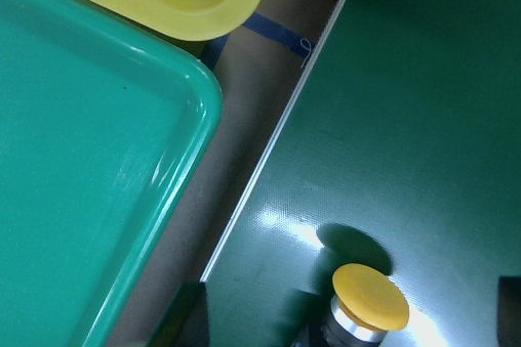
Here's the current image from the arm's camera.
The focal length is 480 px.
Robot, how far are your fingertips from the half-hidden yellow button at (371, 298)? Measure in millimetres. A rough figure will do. Approx. 62 mm
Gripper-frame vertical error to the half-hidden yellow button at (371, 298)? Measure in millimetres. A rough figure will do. 30 mm down
